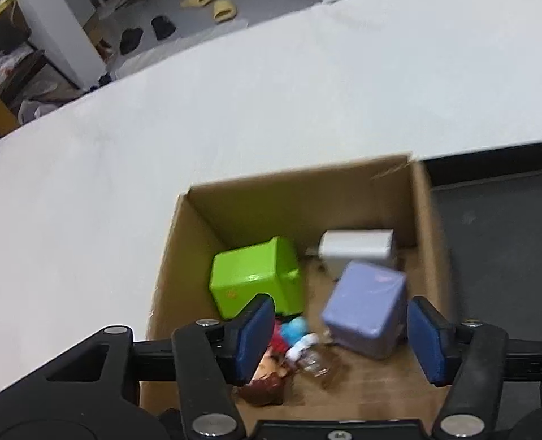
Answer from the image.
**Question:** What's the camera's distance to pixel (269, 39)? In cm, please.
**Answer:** 58.2 cm

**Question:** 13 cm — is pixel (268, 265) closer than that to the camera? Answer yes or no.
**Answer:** no

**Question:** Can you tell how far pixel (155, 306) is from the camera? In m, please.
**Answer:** 0.233 m

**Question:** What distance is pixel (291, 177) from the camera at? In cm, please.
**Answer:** 25.2 cm

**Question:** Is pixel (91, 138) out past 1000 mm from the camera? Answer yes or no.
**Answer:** no

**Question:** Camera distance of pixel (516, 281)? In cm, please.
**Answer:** 25.2 cm

